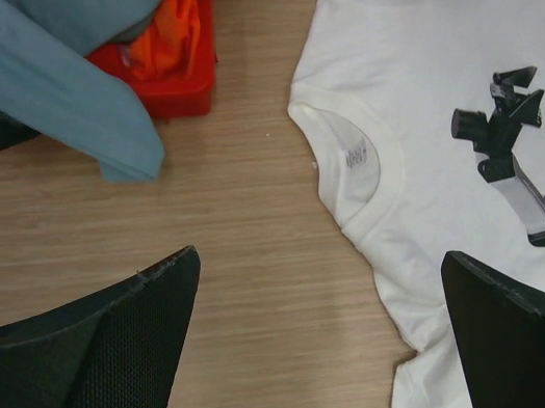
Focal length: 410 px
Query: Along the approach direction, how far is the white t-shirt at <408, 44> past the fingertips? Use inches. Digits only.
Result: 14.3
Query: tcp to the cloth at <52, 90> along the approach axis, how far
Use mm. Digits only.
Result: 179
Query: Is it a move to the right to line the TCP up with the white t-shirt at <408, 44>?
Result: Yes
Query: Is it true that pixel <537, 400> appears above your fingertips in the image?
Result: No
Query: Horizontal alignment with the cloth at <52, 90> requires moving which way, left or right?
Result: left
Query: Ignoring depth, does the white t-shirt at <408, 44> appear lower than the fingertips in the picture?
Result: No
